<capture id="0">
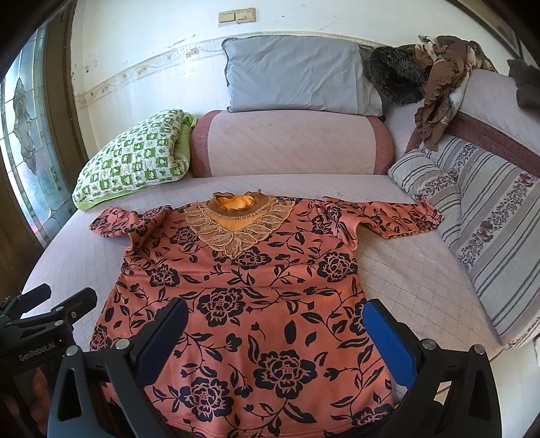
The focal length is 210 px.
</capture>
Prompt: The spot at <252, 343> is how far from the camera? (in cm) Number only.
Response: 23.4

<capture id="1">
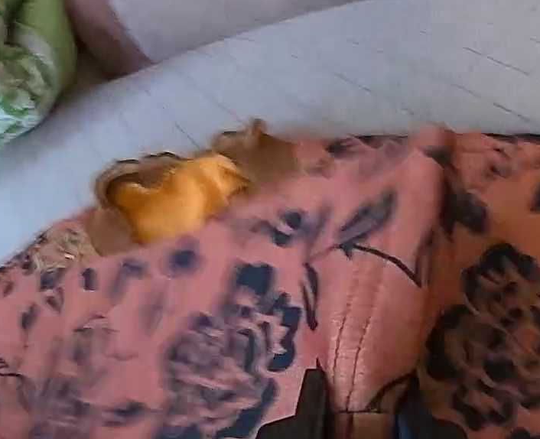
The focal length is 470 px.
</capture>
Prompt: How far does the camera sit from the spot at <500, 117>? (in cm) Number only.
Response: 21.4

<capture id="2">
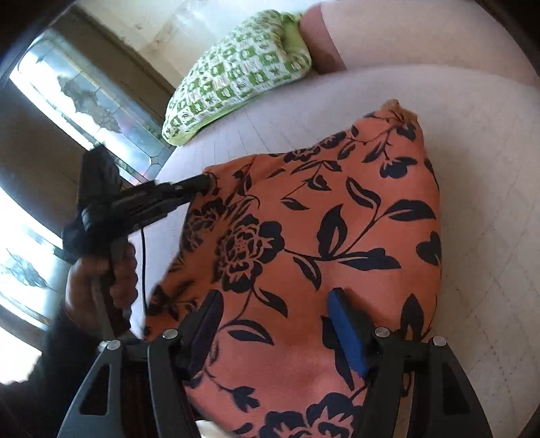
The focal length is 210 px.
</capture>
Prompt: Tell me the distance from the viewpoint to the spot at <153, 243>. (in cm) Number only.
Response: 39.9

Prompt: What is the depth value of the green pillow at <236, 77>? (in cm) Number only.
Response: 37.8

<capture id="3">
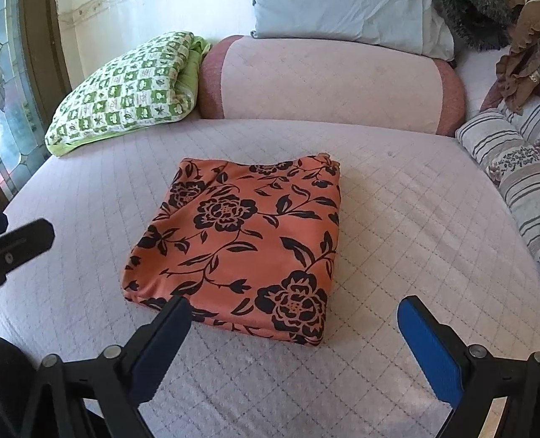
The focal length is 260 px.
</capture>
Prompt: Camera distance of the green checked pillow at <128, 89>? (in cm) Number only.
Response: 53.2

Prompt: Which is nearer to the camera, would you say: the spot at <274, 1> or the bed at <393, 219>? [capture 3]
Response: bed at <393, 219>

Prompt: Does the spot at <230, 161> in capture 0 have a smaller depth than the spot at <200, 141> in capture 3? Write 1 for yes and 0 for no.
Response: 0

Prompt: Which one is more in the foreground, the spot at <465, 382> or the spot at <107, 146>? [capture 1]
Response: spot at <465, 382>

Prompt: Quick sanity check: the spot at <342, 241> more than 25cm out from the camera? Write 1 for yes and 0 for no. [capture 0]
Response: 1

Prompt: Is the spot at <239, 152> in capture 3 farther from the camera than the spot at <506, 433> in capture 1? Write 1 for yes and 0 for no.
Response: 1

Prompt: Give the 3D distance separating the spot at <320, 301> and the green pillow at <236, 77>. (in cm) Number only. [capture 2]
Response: 49.9

